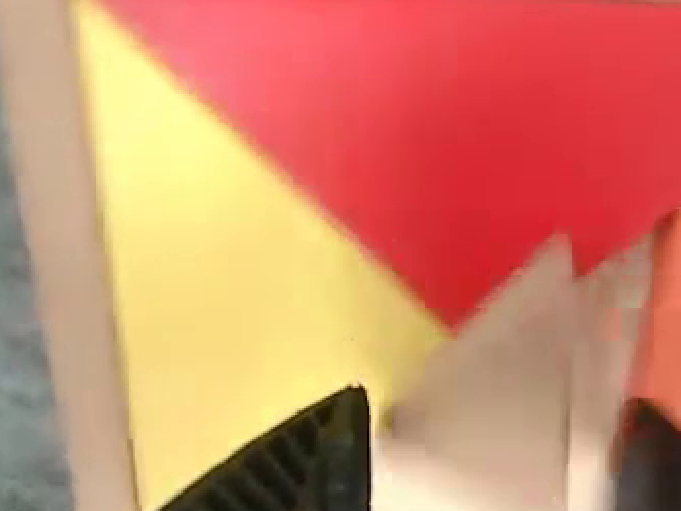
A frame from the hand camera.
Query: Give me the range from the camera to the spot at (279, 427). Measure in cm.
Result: 11.9 cm
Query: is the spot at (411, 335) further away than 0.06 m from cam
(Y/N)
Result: Y
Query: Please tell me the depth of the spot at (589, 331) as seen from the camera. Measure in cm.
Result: 13.1 cm
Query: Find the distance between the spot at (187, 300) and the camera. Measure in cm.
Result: 13.7 cm
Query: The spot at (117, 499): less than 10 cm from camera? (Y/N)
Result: N
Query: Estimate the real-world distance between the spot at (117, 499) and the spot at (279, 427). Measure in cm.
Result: 4.6 cm
